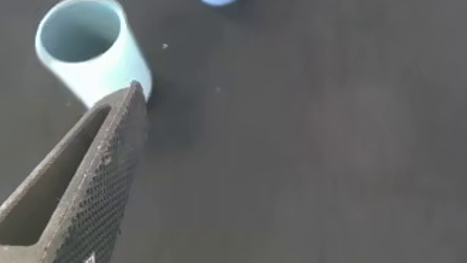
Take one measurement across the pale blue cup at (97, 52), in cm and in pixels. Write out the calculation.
Actual size ≈ 6.7 cm
Edge pixels: (52, 72), (133, 37)
Apparent size = √((133 - 52)² + (72 - 37)²) = 88 px
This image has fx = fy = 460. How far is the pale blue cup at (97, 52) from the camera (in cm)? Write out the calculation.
Distance from the camera = focal length × actual size / apparent size = 460 × 6.7 / 88 = 35.0 cm
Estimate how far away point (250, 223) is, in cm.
39.6
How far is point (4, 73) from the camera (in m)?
0.47
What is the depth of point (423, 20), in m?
0.48
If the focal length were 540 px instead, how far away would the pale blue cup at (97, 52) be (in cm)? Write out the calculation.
Distance from the camera = focal length × actual size / apparent size = 540 × 6.7 / 88 = 41.1 cm
